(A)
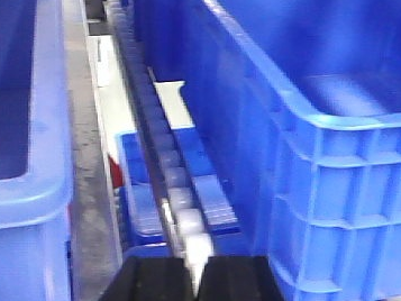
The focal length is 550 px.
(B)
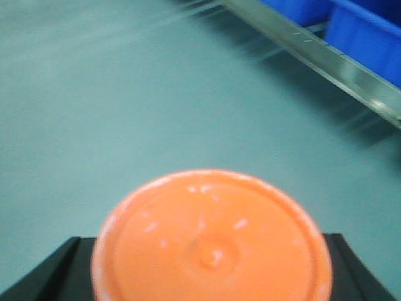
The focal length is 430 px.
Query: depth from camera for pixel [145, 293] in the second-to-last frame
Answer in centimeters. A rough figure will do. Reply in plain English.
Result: It's roughly 10 cm from the lens.
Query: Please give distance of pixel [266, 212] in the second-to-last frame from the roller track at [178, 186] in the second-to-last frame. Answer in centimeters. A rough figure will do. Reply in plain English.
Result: That's roughly 13 cm.
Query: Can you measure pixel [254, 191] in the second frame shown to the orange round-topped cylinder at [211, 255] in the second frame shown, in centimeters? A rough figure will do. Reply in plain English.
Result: Best guess: 2 cm.
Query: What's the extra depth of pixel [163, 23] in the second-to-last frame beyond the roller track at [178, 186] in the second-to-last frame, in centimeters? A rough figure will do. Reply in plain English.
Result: Pixel [163, 23] in the second-to-last frame is farther by 16 cm.
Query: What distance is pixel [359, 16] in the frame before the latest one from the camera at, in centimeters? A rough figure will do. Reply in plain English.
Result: That's 73 cm.
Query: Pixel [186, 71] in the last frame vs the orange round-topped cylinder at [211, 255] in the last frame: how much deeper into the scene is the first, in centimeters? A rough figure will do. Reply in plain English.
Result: Pixel [186, 71] in the last frame sits 182 cm further back.
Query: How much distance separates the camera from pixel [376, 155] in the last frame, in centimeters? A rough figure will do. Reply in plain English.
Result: Approximately 159 cm.
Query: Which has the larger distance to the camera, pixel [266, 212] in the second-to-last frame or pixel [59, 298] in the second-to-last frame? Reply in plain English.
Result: It's pixel [266, 212] in the second-to-last frame.
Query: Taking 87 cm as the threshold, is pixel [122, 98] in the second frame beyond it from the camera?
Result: yes
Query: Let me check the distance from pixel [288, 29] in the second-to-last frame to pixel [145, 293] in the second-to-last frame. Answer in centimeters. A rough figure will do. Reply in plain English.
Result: I'd say 65 cm.
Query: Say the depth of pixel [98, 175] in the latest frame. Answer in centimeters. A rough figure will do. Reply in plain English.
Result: The depth is 144 cm.
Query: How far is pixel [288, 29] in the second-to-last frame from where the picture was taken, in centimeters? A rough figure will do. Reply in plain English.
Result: Looks like 71 cm.
